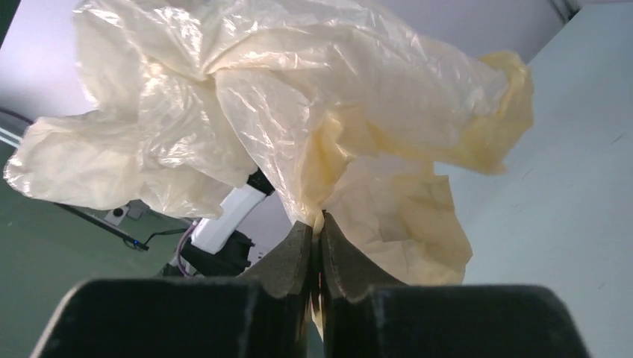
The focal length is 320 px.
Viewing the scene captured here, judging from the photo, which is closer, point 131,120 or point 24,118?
point 131,120

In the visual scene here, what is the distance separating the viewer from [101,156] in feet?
0.825

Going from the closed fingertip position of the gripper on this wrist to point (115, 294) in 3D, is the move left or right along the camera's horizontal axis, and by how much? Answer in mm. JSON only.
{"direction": "left", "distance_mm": 19}

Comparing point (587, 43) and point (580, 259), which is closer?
point (580, 259)

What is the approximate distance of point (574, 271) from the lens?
18.39 inches

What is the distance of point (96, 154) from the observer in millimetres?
251

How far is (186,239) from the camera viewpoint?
0.553 metres

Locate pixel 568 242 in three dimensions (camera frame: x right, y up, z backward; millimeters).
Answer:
(387, -99, -494)

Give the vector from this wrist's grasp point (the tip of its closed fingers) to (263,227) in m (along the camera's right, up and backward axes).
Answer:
(-0.161, -0.126, -0.798)

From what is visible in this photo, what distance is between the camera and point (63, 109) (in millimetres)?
756

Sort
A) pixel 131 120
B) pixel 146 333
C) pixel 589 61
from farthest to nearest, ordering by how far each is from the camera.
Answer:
pixel 589 61, pixel 131 120, pixel 146 333

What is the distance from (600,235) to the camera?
0.466 meters

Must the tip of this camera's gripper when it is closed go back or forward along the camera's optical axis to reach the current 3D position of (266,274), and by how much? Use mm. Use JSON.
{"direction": "back", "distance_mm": 73}

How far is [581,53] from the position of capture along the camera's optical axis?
0.669 m

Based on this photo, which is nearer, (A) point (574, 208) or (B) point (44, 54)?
(A) point (574, 208)

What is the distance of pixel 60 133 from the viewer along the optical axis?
24.4 cm

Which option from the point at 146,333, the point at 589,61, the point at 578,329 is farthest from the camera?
the point at 589,61

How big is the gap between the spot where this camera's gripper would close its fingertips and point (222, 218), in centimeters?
41.1

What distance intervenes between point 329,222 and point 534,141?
681mm

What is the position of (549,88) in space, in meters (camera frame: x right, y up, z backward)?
(0.495, 0.195, -0.684)

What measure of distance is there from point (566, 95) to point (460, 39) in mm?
270

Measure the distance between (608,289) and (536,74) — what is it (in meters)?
0.509

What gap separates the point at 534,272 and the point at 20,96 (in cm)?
110.7

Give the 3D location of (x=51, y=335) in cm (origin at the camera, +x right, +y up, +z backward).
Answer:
(-2.5, -1.4, -3.0)

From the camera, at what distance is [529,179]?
0.605 m

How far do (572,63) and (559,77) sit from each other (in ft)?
0.125

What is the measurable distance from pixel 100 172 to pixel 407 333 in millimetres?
291
